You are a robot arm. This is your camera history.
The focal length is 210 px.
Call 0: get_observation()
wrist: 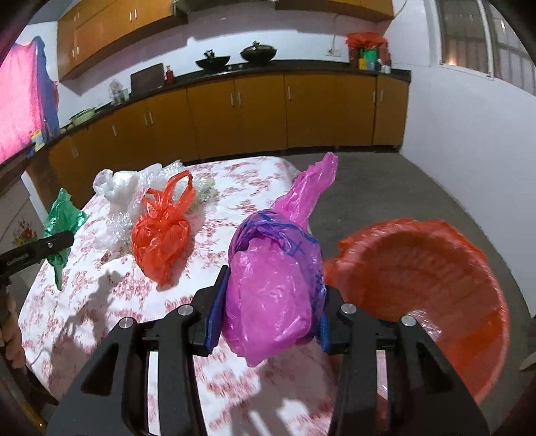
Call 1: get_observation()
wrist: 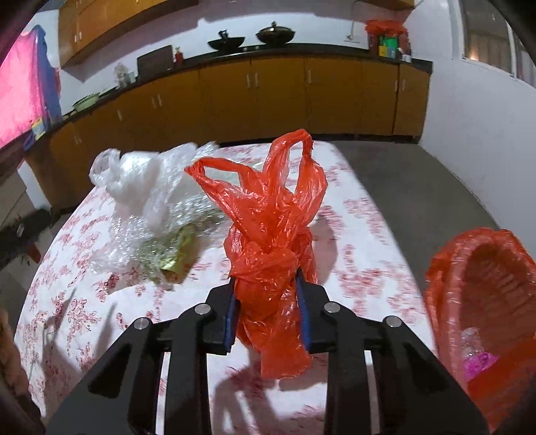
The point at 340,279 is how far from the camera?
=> About 16.5 centimeters
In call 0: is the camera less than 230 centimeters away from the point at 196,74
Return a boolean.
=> True
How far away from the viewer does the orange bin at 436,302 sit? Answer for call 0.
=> About 25.5 centimeters
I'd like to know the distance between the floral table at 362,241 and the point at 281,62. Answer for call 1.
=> About 146.4 centimeters
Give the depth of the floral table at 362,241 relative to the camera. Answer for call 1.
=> About 19.3 centimeters
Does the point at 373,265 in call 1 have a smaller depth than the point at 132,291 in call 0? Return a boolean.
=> True
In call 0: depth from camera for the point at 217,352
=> About 15.6 centimeters
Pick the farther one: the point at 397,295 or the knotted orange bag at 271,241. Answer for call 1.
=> The point at 397,295
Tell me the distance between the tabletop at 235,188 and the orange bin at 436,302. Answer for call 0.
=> About 43.2 centimeters
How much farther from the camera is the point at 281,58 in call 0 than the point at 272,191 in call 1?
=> 146.7 centimeters
